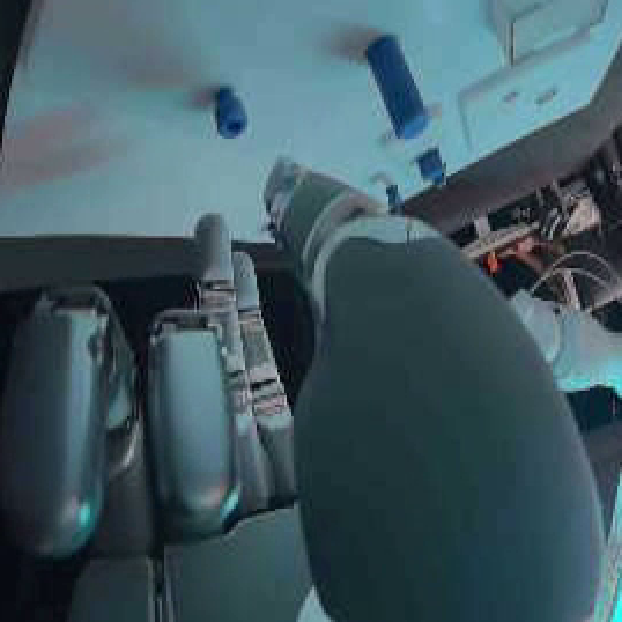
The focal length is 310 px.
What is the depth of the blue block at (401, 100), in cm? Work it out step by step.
Physical size ~ 4.1 cm
Endpoints: (379, 40), (415, 135)
Size in the image = sqrt((415 - 379)**2 + (135 - 40)**2) = 102 px
Depth = focal length * physical size / size in the image = 310 * 4.1 / 102 = 12.5 cm
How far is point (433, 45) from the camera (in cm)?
13.6
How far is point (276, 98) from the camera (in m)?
0.138
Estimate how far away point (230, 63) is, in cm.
10.7
